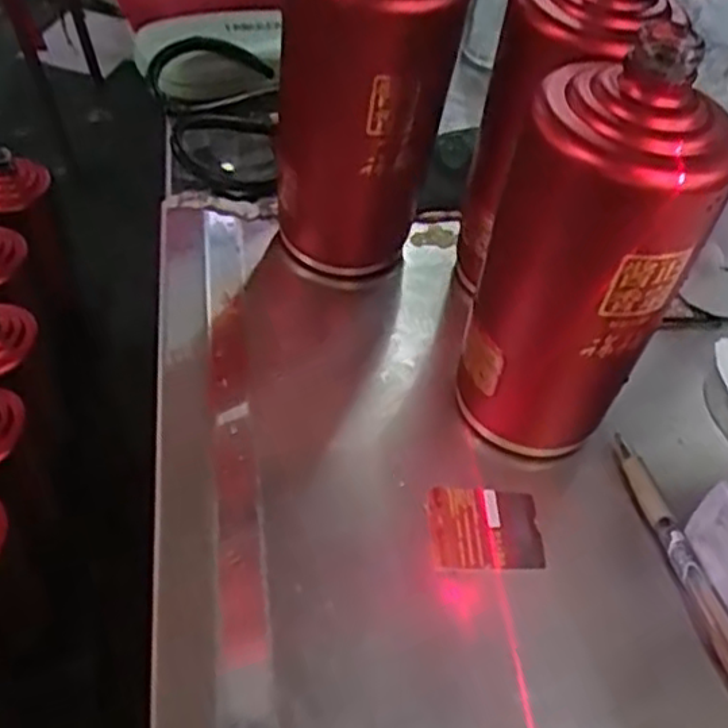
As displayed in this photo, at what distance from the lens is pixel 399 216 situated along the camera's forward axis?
0.45m

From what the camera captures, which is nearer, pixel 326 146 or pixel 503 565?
pixel 503 565

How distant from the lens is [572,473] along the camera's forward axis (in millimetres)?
409

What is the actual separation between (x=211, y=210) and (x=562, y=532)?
0.26 meters

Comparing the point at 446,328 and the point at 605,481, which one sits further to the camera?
the point at 446,328

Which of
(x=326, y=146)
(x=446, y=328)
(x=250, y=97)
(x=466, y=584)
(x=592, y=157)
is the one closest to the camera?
(x=592, y=157)

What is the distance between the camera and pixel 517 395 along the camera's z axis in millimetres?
373

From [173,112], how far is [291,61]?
0.12 metres

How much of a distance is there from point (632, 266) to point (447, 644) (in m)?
0.17

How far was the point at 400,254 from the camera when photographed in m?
0.47

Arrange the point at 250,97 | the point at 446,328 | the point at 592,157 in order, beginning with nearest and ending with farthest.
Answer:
the point at 592,157
the point at 446,328
the point at 250,97

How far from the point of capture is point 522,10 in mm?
371

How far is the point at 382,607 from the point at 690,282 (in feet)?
0.90

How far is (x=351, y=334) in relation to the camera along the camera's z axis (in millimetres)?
494

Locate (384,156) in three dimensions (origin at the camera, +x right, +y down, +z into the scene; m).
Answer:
(0.010, -0.101, 0.404)

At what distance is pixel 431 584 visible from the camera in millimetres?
350

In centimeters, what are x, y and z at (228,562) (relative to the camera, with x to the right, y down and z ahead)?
(-8.5, 12.6, 52.9)

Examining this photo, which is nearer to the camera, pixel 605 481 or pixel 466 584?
pixel 466 584

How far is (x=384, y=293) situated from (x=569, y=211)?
17.7cm

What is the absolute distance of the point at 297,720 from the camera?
30.5 cm

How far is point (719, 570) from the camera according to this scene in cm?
35.5

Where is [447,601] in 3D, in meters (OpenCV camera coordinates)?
(0.035, 0.100, 0.345)

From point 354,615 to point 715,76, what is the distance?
347mm
